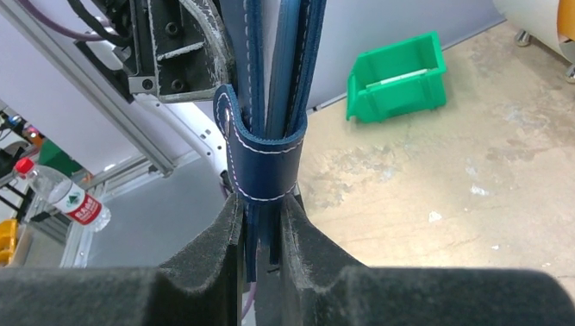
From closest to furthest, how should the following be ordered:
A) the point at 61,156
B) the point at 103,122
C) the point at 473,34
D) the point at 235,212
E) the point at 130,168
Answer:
1. the point at 235,212
2. the point at 473,34
3. the point at 103,122
4. the point at 130,168
5. the point at 61,156

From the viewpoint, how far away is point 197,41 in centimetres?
19.8

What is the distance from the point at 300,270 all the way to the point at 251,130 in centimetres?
4.4

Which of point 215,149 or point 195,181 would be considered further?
point 195,181

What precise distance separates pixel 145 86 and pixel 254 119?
131 millimetres

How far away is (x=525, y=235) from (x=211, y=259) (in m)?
0.502

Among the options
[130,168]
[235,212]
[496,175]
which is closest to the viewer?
[235,212]

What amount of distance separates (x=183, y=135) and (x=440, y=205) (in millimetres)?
388

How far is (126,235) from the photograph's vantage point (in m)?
0.814

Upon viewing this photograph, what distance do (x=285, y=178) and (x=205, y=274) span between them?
51mm

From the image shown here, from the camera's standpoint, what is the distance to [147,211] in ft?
2.745

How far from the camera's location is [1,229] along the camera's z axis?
2507 millimetres

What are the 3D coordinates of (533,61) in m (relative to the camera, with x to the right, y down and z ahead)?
(0.408, -0.168, 0.639)

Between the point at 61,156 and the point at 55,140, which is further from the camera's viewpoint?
the point at 61,156

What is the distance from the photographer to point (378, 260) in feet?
1.747

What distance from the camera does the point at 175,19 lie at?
0.200 metres

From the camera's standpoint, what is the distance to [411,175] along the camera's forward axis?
0.598 metres

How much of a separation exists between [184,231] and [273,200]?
26.02 inches

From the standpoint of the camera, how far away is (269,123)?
0.333 ft

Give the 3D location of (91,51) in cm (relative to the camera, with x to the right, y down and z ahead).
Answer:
(-26.7, -15.2, 49.2)

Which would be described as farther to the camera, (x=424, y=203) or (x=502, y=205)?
(x=424, y=203)

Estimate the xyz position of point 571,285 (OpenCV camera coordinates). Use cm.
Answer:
(30.8, 13.3, 42.2)

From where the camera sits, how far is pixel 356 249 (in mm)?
558
